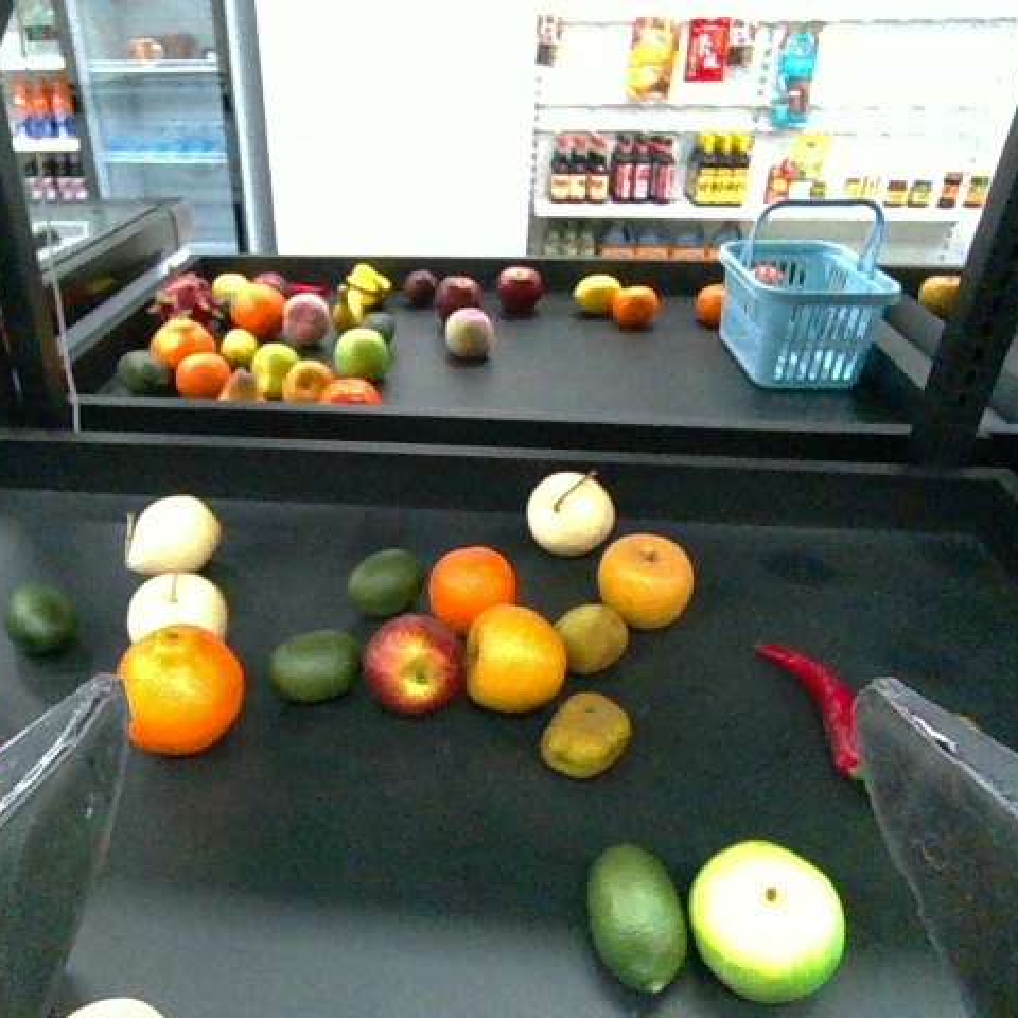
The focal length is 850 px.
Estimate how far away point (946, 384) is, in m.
0.91
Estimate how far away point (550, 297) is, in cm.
164.0
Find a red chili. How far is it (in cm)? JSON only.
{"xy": [832, 698], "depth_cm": 67.1}
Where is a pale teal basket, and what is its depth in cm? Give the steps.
Pixel: (800, 334)
Edge pixels: (726, 294), (900, 294)
Size in pixels = 900 - 726 = 174 px
Actual size ≈ 24.1 cm
Distance from the camera = focal length · actual size / size in pixels = 850 · 24.1 / 174 = 117.7 cm
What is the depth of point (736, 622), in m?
0.79
